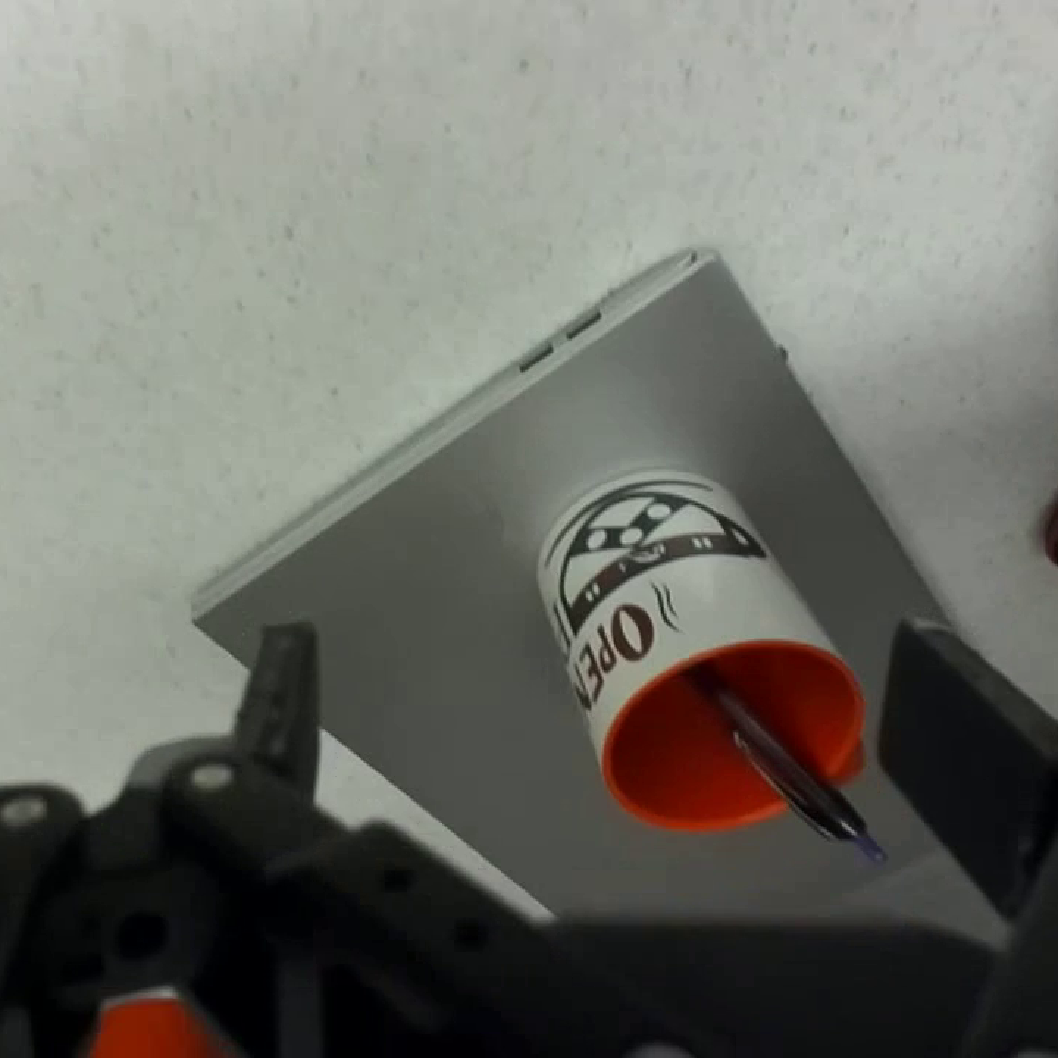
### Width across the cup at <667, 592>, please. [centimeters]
7.6 centimeters

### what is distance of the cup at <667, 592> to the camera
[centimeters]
33.5 centimeters

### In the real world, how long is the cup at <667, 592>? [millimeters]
123 millimeters

